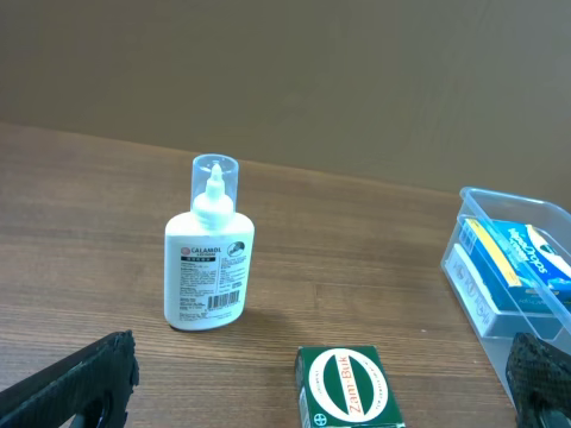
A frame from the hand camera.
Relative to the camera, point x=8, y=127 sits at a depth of 57.9 cm.
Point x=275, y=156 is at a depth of 62.0 cm.
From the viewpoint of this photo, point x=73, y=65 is 55.3 cm away.
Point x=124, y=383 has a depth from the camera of 9.5 cm.
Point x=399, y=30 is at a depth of 52.2 cm.
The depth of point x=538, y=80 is 55.3 cm.
